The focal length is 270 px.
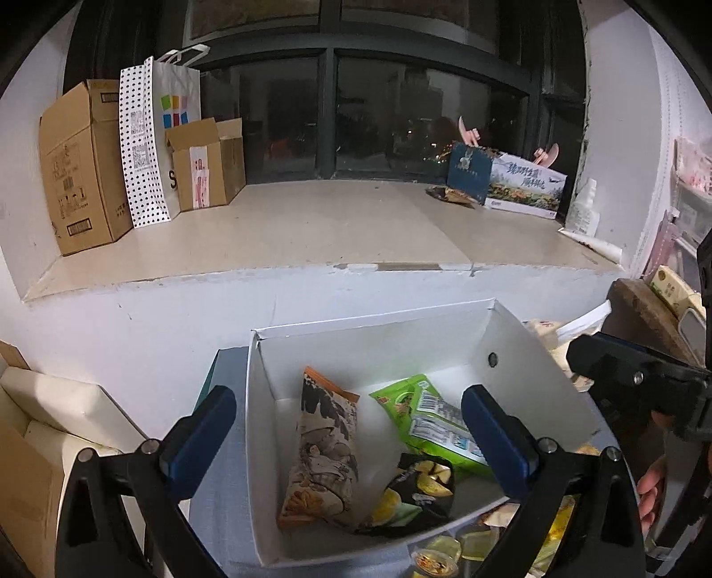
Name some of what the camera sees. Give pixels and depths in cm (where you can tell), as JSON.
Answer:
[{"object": "printed carton", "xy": [525, 184], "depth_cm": 57.9}, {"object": "white open box", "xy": [374, 337], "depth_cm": 28.7}, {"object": "paper bag", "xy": [155, 133], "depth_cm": 37.6}, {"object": "green bag", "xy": [434, 420], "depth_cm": 25.5}, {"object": "wide window ledge", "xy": [311, 226]}]

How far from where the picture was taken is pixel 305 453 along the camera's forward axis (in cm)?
22.9

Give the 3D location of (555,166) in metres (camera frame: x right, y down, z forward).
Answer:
(0.650, -0.453, 0.601)

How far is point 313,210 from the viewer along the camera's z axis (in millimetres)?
509

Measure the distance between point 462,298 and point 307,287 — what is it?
227 mm

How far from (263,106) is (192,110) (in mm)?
213

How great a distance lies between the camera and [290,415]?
0.298 metres

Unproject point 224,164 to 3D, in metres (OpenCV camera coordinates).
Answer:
(-0.284, -0.323, 0.508)

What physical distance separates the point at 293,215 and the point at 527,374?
45.7 centimetres

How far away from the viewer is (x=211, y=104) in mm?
568

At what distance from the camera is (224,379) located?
0.340m

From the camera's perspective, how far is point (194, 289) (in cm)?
32.0

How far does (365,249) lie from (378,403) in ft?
0.670

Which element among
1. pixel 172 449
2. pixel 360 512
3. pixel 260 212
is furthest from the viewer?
pixel 260 212

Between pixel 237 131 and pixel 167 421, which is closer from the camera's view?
pixel 167 421

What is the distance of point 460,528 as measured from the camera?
184mm

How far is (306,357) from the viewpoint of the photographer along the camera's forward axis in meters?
0.283

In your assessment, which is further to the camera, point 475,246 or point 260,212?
point 260,212
